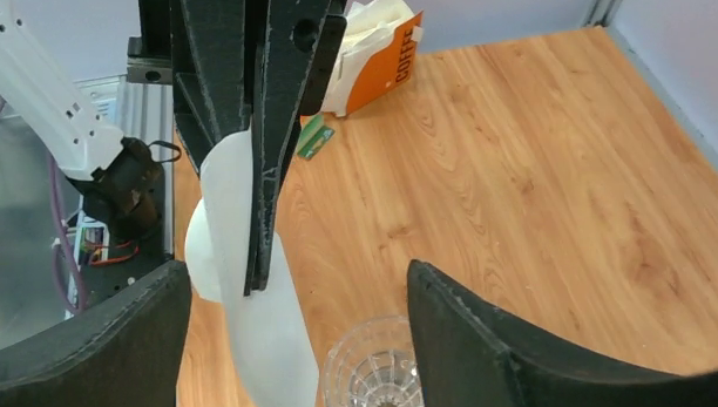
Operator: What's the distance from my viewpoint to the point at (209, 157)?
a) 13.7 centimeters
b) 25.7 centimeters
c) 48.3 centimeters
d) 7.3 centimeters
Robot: a)
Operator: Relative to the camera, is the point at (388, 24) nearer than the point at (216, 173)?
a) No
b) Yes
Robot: a)
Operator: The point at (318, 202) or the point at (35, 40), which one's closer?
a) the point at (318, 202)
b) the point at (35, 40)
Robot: b)
